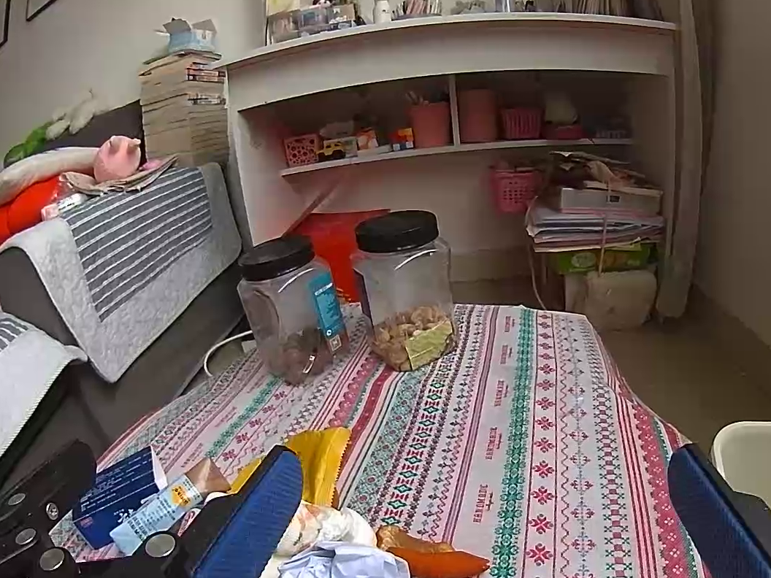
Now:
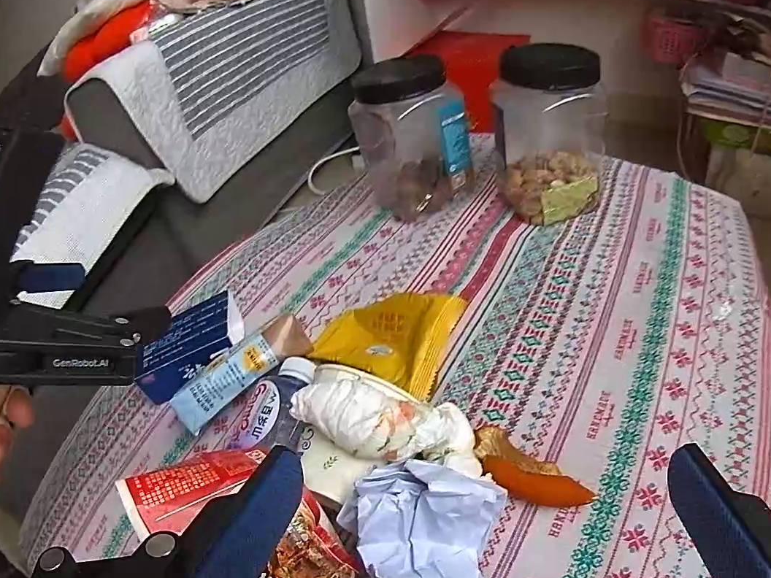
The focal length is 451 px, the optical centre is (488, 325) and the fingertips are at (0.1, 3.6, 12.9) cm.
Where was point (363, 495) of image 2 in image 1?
[285, 572]
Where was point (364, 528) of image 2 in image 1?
out of view
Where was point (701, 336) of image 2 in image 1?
[559, 425]
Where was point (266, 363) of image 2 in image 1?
[191, 498]
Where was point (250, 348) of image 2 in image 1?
[176, 486]
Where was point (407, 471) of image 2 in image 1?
[318, 548]
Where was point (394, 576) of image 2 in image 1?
out of view
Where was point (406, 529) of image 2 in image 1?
out of view
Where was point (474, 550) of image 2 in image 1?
out of view
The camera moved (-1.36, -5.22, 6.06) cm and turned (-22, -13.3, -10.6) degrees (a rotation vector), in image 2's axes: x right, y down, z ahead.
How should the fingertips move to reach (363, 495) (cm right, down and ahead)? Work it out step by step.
In image 1: (285, 572)
Lens distortion: too large to triangulate
Depth by eye: about 19.8 cm
Right of the camera: about -6.0 cm
Down from the camera: about 8.1 cm
Offset = (right, down, depth) - fingertips = (-6.0, 8.1, 19.8) - (0.1, 3.6, 12.9) = (-6.1, 4.5, 6.9) cm
Between the fingers? no
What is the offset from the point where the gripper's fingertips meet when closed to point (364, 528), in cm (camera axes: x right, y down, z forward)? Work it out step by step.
In image 1: out of view, so can't triangulate
Depth by eye: about 18.7 cm
Right of the camera: about -5.7 cm
Down from the camera: about 9.3 cm
Offset = (right, down, depth) - fingertips = (-5.7, 9.3, 18.7) - (0.1, 3.6, 12.9) = (-5.8, 5.7, 5.8) cm
Between the fingers? no
